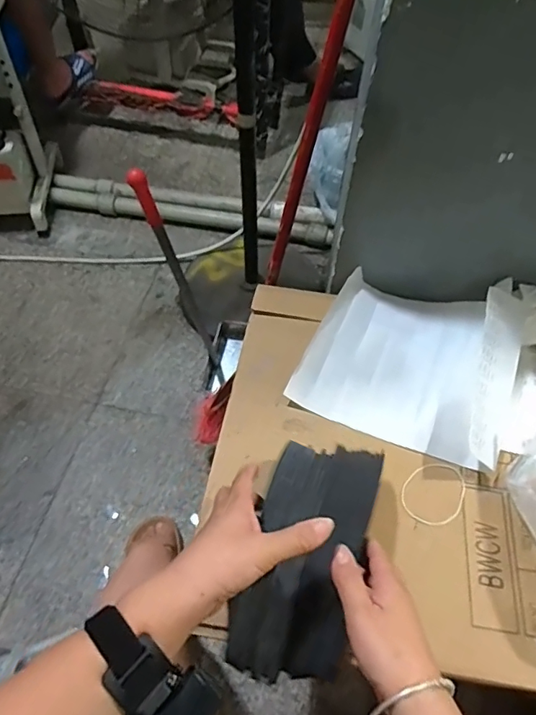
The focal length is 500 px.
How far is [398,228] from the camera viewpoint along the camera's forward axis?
616 mm

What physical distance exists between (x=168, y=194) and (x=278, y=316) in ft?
3.817

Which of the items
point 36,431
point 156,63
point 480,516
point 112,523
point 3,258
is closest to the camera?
point 480,516

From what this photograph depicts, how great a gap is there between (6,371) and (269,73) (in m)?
1.263

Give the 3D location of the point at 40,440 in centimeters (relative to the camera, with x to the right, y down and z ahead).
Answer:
(-53.9, 19.6, 120.0)

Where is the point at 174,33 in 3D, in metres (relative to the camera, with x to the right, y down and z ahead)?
(-0.340, -1.180, 1.836)

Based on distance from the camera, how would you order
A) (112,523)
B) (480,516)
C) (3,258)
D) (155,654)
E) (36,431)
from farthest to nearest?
(3,258) → (36,431) → (112,523) → (480,516) → (155,654)

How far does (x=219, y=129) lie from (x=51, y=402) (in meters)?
1.334

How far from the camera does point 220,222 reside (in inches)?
62.16

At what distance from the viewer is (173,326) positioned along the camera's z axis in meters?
1.387

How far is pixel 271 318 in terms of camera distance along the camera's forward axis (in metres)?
0.663

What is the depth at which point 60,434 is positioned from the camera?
120.9cm

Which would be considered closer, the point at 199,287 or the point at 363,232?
the point at 363,232

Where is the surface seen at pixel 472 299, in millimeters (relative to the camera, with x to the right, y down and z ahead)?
(271, -77, 663)

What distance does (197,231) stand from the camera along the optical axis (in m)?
1.624

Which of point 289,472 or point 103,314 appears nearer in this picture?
point 289,472

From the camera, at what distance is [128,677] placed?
30.6 centimetres

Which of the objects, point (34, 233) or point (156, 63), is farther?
point (156, 63)

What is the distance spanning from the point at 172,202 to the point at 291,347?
1.116 meters

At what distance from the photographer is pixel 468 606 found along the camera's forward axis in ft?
1.551

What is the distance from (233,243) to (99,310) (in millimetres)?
438

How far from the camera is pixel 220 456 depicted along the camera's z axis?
1.833 feet

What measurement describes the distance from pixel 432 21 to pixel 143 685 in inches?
22.30
